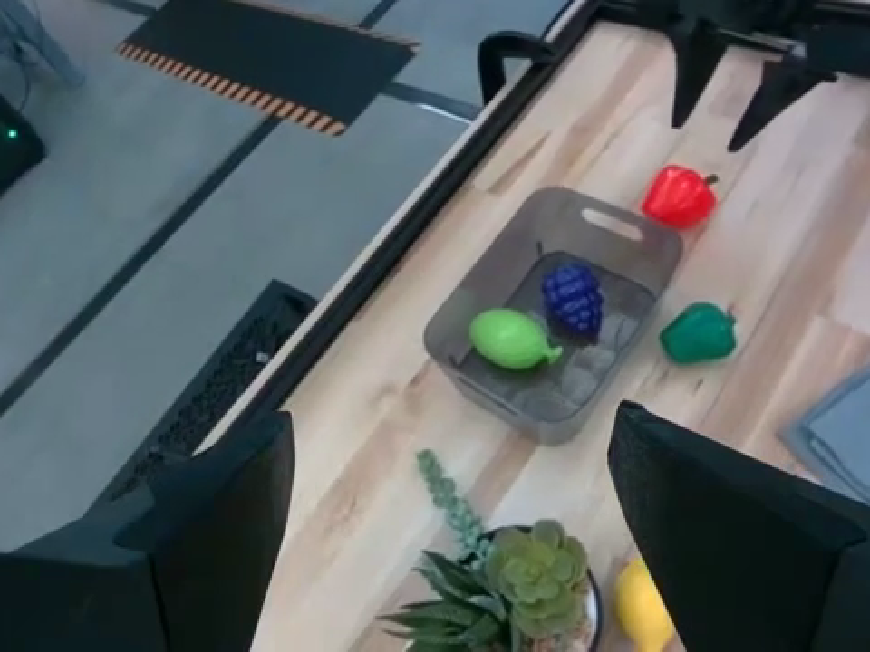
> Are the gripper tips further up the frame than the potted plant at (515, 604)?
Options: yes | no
yes
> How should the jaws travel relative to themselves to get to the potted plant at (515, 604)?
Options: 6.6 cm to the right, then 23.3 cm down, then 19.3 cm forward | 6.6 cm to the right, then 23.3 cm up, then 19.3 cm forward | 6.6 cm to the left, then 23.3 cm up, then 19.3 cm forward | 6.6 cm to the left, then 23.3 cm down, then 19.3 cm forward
6.6 cm to the right, then 23.3 cm down, then 19.3 cm forward
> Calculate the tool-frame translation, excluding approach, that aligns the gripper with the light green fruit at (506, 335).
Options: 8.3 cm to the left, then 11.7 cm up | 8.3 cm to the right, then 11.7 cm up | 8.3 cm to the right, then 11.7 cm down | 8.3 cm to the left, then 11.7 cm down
8.3 cm to the right, then 11.7 cm down
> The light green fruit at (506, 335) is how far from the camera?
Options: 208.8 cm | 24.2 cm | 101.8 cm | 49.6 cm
49.6 cm
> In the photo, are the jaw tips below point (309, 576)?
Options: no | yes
no
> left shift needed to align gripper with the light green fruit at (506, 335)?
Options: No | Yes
No
